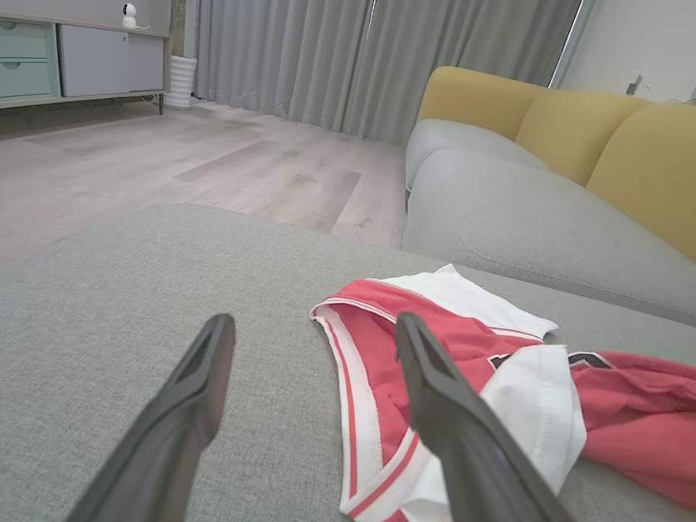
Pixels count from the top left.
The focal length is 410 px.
the garment near (x=486, y=374) distance from pixel (x=418, y=164):
5.5 ft.
the garment near (x=486, y=374) camera distance:
0.9 ft.
depth of pixel (x=136, y=25):
8.7 ft.
pixel (x=261, y=30) / pixel (x=136, y=25) distance:
4.0 ft.
pixel (x=418, y=164) depth estimate:
6.0 ft.
pixel (x=476, y=304) z-depth:
1.3 ft.
